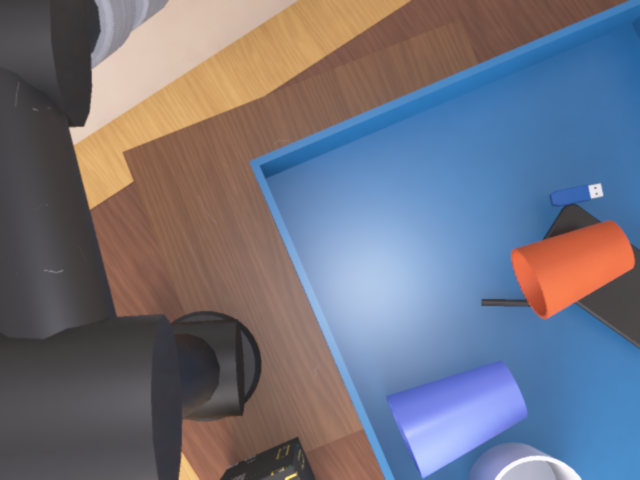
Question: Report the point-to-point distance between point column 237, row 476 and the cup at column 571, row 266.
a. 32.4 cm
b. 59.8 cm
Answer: a. 32.4 cm

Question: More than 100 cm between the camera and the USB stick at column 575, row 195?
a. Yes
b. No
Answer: b. No

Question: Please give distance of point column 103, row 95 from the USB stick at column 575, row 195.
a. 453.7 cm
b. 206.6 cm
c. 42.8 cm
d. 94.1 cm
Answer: d. 94.1 cm

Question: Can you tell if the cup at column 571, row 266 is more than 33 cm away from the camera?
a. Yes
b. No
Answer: a. Yes

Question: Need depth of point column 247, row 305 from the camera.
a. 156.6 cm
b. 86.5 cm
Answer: b. 86.5 cm

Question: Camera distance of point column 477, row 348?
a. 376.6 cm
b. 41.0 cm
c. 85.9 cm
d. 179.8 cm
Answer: c. 85.9 cm

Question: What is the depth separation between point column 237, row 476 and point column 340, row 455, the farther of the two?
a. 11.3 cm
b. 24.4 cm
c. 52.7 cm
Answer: a. 11.3 cm

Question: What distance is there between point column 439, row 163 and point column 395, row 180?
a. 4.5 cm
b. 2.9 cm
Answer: a. 4.5 cm

